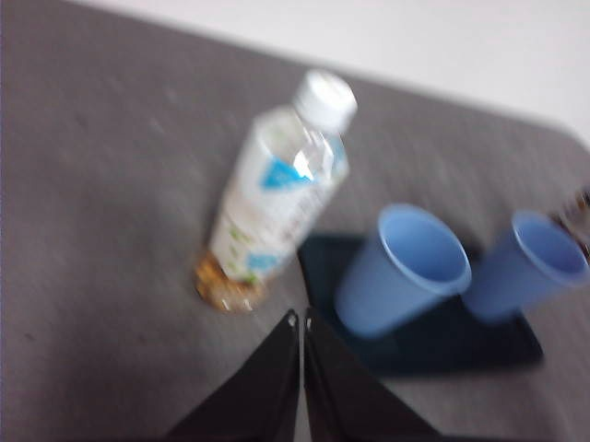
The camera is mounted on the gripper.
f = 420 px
Query: Who's closer to the camera, the tray or the jasmine bottle?
Result: jasmine bottle
Query: How broad is the jasmine bottle (millimeters)? Digits only.
Result: 63
